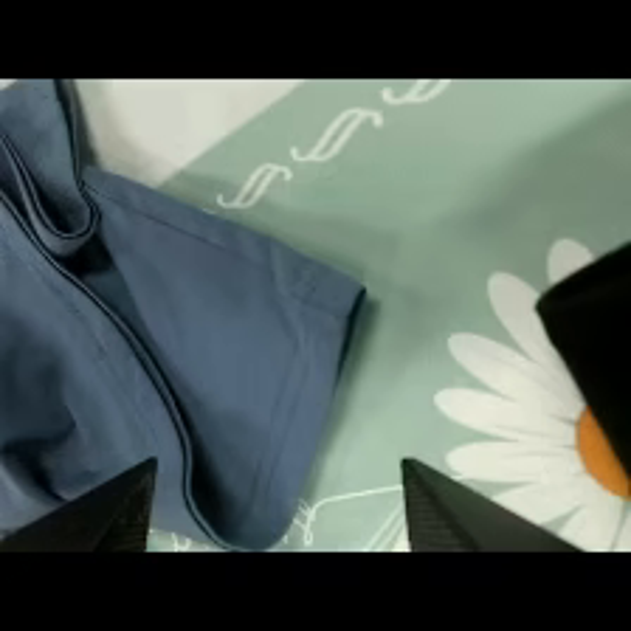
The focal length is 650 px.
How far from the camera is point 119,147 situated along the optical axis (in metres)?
0.268

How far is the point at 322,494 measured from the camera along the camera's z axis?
0.276 meters

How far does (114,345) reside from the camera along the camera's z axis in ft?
0.959

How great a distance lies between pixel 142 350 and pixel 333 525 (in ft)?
0.372

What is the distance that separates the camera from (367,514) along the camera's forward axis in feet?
0.874

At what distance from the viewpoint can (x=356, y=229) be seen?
0.221 meters

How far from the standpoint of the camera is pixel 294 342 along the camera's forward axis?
24.6cm

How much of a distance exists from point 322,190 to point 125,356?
0.123m

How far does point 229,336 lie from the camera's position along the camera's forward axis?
0.262 metres

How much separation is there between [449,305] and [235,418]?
108mm

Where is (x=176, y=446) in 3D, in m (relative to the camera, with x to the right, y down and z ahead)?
(-0.045, 0.044, 0.295)

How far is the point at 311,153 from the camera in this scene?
0.220m

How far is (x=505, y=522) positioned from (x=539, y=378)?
0.074m

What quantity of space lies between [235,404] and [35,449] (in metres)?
0.133

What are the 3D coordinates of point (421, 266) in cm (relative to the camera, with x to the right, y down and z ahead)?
(4.9, -2.8, 21.3)

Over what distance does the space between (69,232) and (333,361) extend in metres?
0.132

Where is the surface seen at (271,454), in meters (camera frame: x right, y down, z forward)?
(-0.001, 0.044, 0.275)

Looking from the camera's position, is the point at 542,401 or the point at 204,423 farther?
the point at 204,423

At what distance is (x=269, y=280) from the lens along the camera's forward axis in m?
0.242
